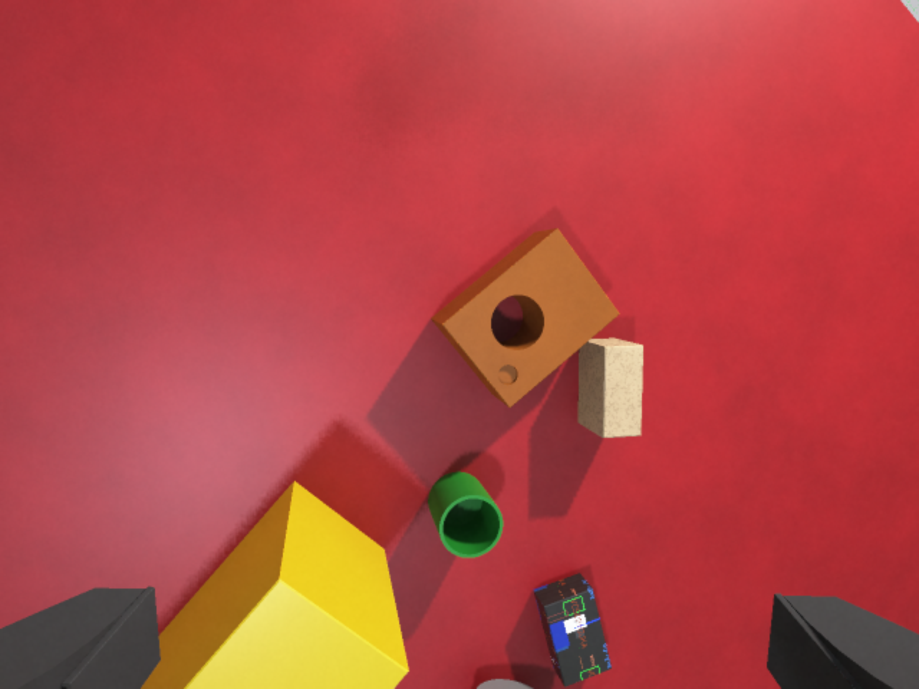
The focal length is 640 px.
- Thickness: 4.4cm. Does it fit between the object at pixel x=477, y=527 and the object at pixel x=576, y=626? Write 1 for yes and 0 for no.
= 1
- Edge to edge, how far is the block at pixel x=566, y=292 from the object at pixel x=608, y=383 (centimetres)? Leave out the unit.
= 1.1
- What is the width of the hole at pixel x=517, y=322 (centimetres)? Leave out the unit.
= 3.5
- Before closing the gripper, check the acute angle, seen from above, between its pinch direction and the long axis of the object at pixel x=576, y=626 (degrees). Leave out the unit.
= 75
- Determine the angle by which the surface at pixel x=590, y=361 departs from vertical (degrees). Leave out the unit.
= 0
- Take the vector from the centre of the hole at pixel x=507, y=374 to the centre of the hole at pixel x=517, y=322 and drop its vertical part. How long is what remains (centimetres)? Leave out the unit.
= 3.4
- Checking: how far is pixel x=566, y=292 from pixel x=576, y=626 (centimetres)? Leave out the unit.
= 24.4
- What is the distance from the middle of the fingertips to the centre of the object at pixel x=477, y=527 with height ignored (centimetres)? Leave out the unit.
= 13.0
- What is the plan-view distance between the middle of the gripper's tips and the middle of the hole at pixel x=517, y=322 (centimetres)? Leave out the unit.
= 10.1
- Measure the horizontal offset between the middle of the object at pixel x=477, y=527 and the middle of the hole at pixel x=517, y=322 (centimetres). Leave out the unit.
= 13.5
